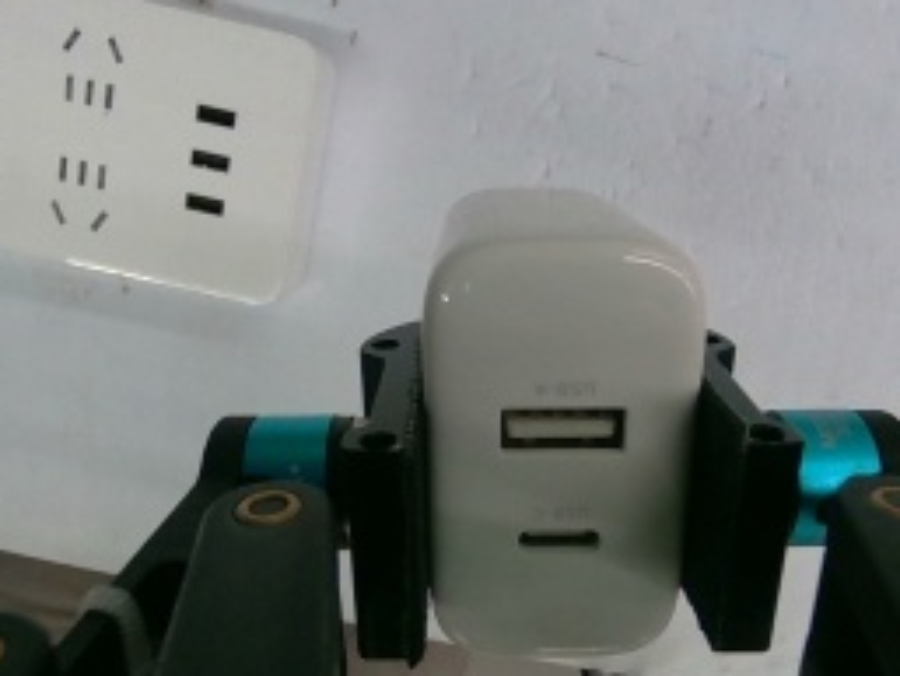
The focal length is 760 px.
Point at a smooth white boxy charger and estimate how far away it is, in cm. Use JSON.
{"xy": [565, 330], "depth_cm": 8.9}
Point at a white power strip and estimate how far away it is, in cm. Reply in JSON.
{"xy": [8, 110], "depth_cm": 24.0}
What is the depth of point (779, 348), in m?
0.29
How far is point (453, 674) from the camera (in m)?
0.48
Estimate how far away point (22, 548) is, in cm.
31.3
